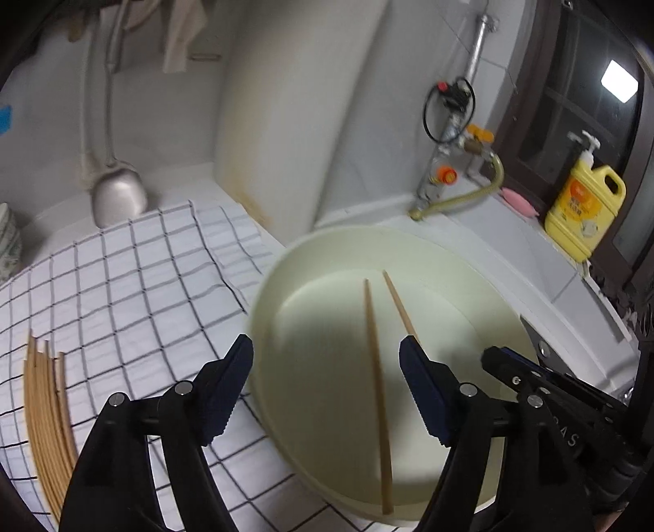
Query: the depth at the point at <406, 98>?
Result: 27.8 cm
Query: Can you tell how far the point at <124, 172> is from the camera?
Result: 24.5 cm
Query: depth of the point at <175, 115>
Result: 29.9 cm
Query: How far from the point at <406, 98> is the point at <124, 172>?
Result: 41.5 cm
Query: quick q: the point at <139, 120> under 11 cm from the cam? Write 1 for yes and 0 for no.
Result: 0
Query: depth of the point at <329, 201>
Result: 32.9 cm
